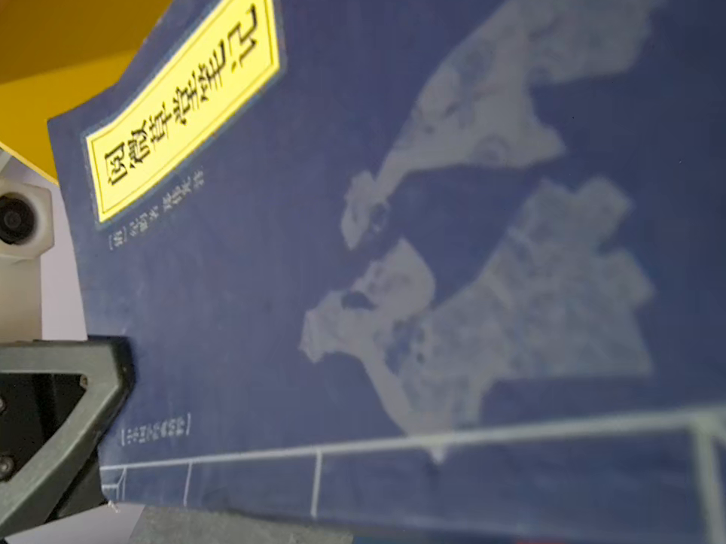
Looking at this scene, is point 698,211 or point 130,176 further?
point 130,176

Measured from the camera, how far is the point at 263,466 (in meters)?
0.101

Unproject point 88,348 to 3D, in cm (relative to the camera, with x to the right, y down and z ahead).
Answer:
(-8.6, 2.2, 14.4)

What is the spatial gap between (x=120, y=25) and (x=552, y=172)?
1.143 ft

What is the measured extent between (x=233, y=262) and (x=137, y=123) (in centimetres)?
6.6

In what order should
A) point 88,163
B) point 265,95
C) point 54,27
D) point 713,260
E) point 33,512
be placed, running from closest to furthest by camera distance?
point 713,260, point 265,95, point 33,512, point 88,163, point 54,27

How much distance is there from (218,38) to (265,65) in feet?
0.070

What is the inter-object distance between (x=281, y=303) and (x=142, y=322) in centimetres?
6.2

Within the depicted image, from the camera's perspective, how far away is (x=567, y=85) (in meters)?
0.070

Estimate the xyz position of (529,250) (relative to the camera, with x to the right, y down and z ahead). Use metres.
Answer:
(0.020, -0.002, 0.070)

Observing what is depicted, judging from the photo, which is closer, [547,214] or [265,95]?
[547,214]

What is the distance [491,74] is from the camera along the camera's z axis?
0.255ft

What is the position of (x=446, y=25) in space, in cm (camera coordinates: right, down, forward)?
(1.1, -3.5, 8.3)

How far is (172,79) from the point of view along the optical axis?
0.136 m

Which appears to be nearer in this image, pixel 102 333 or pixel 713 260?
pixel 713 260

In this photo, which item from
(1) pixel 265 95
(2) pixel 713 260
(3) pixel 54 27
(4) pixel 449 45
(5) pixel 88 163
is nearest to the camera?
(2) pixel 713 260

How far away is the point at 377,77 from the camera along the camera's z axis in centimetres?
9.2

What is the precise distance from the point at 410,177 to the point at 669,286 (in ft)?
0.128

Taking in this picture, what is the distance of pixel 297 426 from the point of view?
0.315 feet

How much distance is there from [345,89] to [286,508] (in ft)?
0.244

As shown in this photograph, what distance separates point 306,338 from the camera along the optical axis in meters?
0.099

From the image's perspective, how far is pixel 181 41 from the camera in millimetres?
135

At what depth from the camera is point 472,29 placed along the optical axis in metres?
0.080
